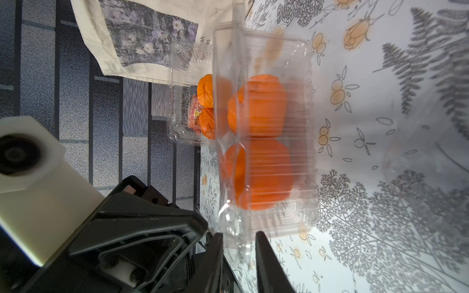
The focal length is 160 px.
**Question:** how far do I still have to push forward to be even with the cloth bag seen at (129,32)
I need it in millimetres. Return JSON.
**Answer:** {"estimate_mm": 334}

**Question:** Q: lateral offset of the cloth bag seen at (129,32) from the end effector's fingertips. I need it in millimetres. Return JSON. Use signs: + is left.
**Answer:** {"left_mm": 222}

